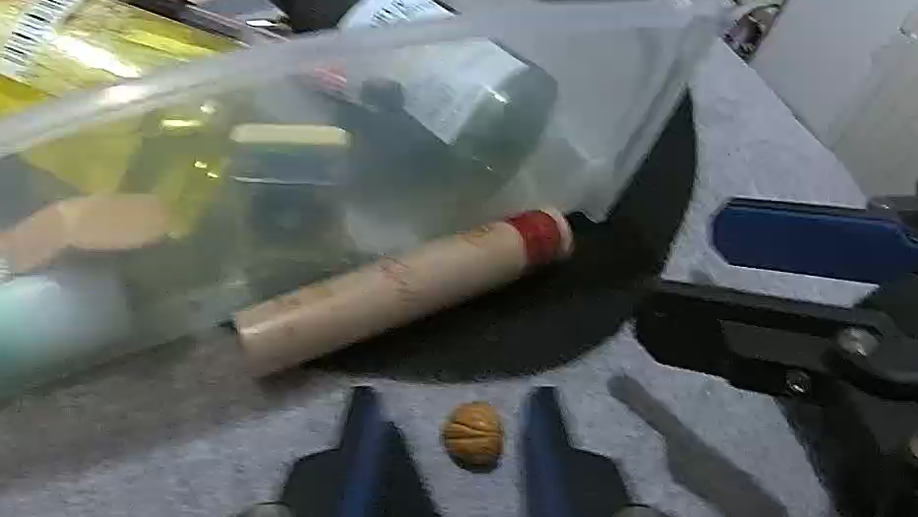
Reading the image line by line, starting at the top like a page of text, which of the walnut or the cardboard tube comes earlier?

The cardboard tube.

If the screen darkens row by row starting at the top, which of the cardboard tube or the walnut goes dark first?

The cardboard tube.

